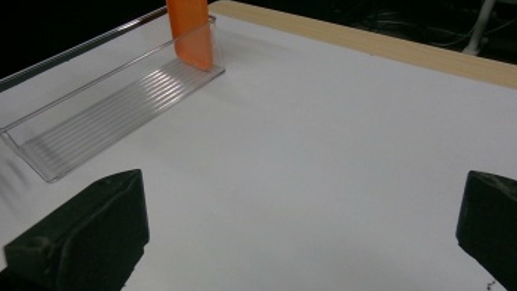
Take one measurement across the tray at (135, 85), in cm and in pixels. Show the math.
Physical size ≈ 24.8 cm
Edges: (4, 140), (218, 45)
Size in pixels = √((218 − 4)² + (140 − 45)²) = 234 px
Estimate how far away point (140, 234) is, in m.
0.079
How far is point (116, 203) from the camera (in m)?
0.069
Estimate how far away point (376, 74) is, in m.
0.394
